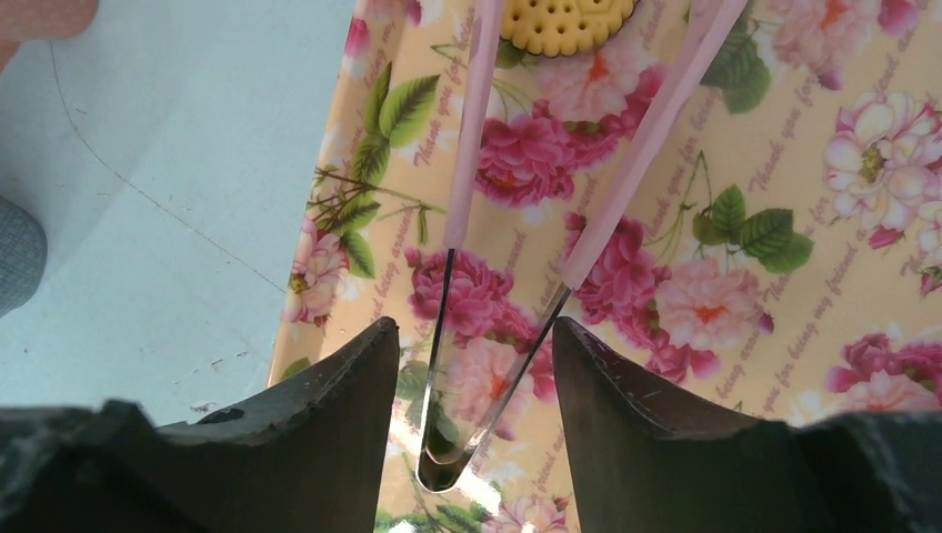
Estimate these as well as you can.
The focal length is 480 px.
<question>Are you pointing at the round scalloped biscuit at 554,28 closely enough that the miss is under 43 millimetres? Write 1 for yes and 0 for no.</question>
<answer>0</answer>
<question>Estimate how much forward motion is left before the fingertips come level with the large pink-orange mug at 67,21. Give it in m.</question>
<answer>Something like 0.076 metres.</answer>
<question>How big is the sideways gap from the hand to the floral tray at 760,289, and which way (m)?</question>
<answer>Looks like 0.091 metres to the right.</answer>
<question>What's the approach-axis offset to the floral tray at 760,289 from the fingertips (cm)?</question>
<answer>Around 0.9 centimetres forward.</answer>
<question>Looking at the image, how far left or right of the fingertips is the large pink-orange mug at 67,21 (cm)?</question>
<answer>Maybe 13.0 centimetres to the left.</answer>
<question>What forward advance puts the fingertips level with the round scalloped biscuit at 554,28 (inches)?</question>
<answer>2.3 inches.</answer>
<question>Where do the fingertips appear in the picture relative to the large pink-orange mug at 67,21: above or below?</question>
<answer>The fingertips appear below the large pink-orange mug at 67,21 in the picture.</answer>
